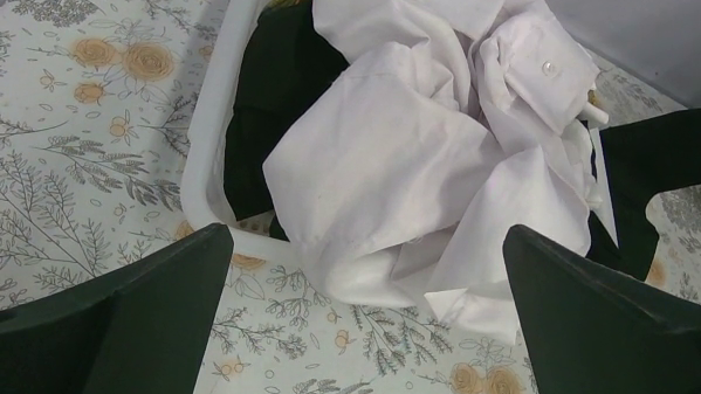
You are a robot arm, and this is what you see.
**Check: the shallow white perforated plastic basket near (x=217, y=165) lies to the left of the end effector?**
Yes

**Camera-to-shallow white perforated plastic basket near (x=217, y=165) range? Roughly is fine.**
About 29 centimetres

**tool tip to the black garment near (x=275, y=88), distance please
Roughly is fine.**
About 18 centimetres

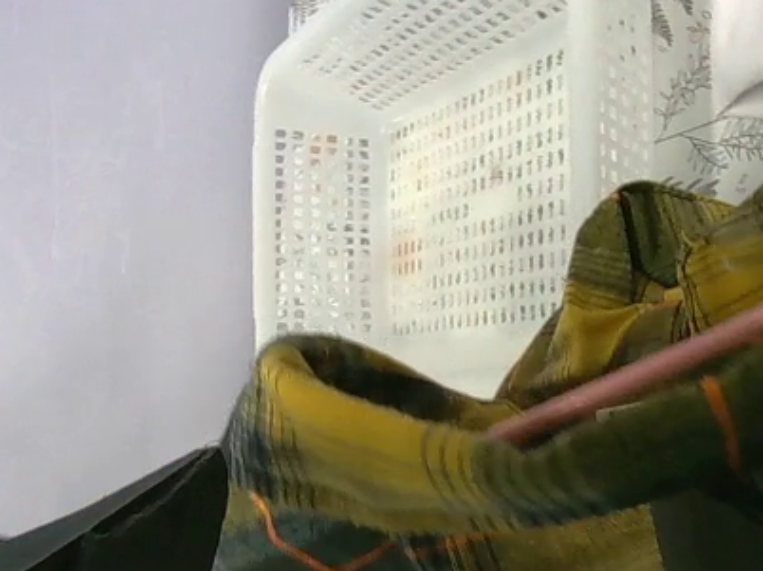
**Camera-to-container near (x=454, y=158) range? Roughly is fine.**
About 56 centimetres

